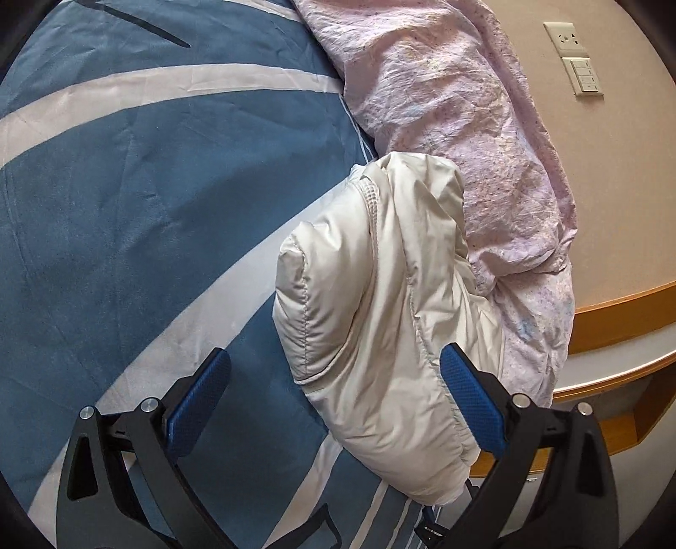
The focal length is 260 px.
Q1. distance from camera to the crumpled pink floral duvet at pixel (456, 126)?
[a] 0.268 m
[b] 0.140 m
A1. a

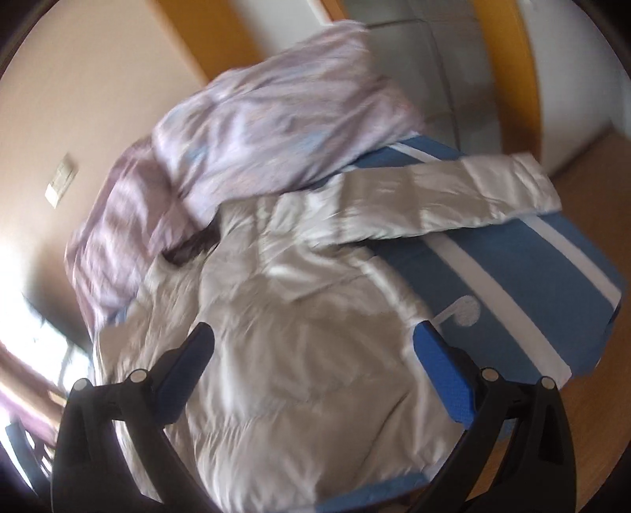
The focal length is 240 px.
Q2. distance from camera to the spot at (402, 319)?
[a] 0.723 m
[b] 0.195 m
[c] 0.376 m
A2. b

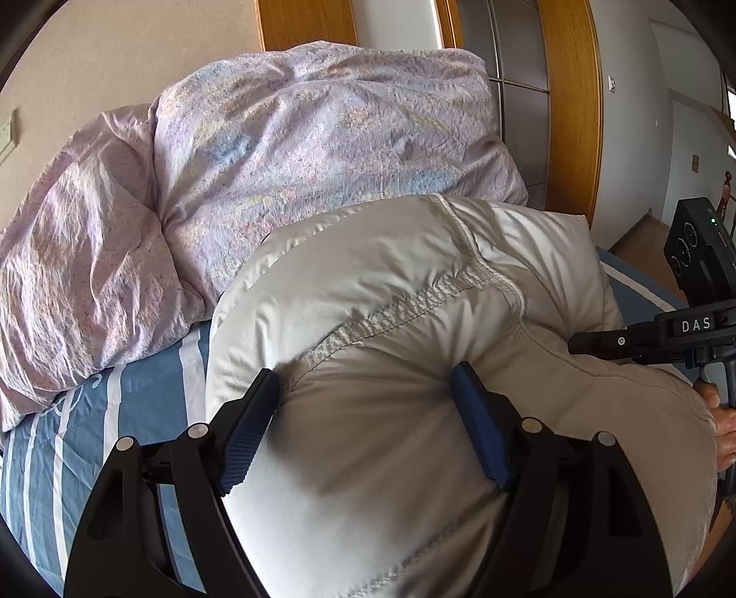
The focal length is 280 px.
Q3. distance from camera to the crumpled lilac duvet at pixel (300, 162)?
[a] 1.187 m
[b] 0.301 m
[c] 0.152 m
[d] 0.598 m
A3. b

